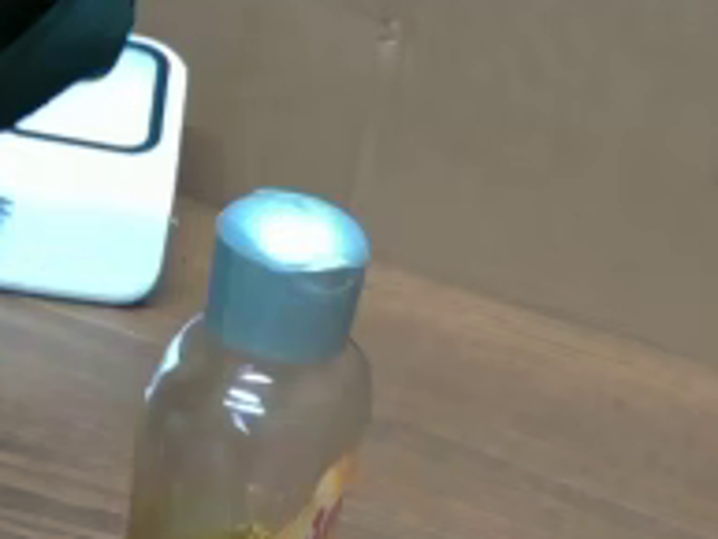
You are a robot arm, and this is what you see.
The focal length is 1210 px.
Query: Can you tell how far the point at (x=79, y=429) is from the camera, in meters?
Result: 0.451 m
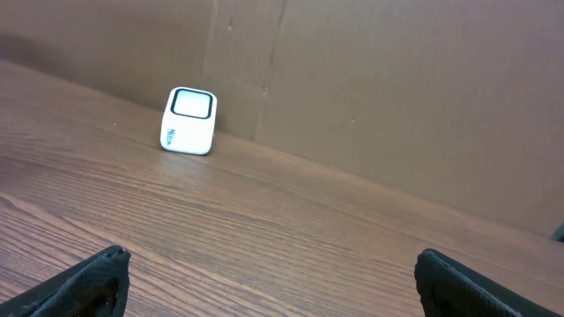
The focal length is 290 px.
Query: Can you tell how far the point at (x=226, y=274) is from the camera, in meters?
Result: 0.312 m
